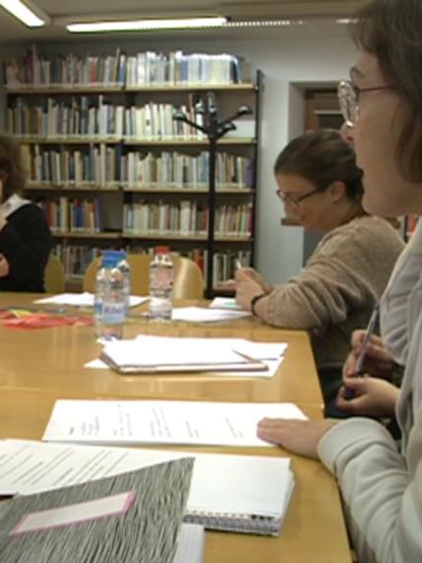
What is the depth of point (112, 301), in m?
2.129
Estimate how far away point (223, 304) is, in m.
2.486
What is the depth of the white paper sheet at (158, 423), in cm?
109.8
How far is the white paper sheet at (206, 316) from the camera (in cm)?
222.9
